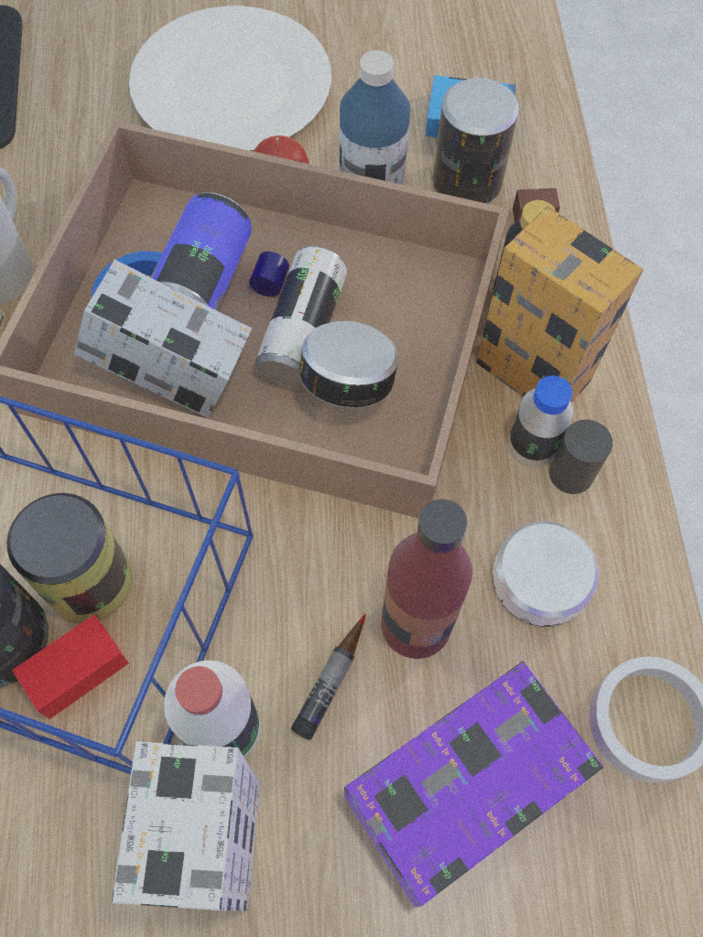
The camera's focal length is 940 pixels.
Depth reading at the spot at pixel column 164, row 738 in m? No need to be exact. About 0.75 m.
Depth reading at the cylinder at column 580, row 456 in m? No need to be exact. About 0.79 m.
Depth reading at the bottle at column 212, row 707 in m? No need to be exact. About 0.62 m.
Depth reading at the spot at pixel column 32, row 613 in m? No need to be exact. About 0.74 m.
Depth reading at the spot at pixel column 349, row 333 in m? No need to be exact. About 0.83 m.
